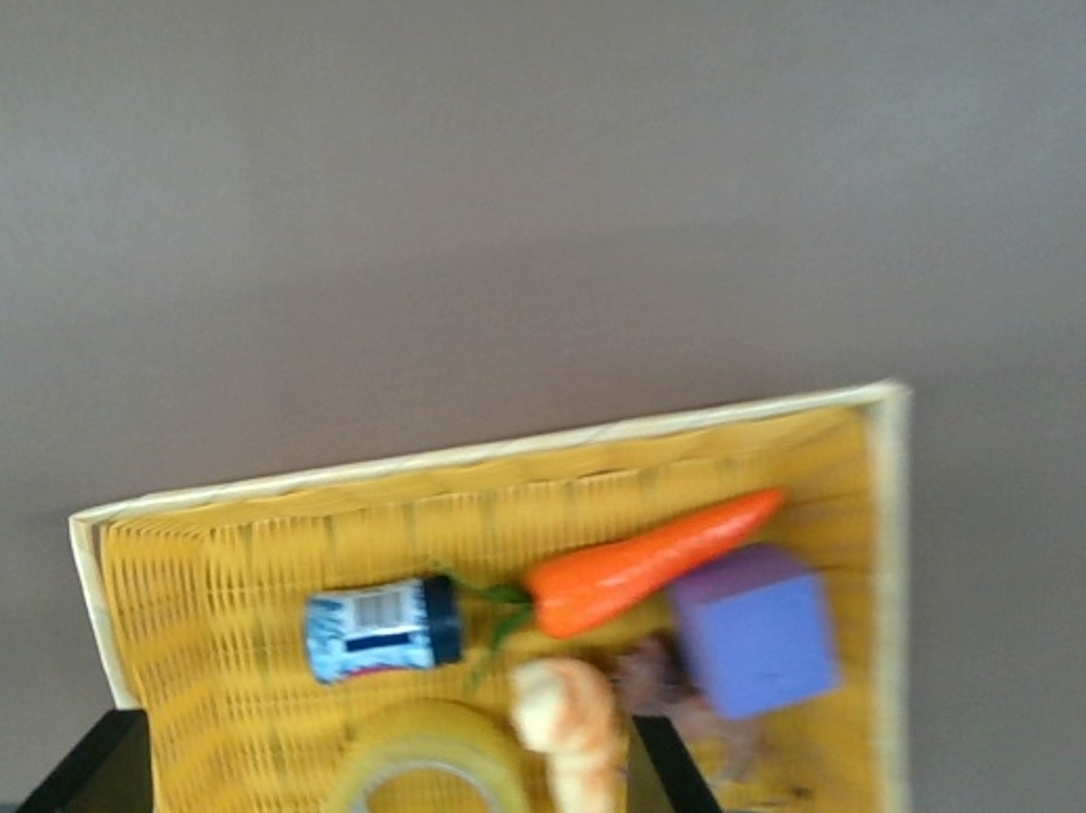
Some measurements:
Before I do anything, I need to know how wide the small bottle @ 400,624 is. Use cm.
It measures about 4.2 centimeters.

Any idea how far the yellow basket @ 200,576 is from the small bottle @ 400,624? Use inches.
Somewhere around 4.6 inches.

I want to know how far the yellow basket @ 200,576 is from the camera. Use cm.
About 44.0 centimeters from the camera.

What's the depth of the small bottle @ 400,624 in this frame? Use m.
About 0.405 meters.

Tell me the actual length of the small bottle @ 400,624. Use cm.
7.8 centimeters, roughly.

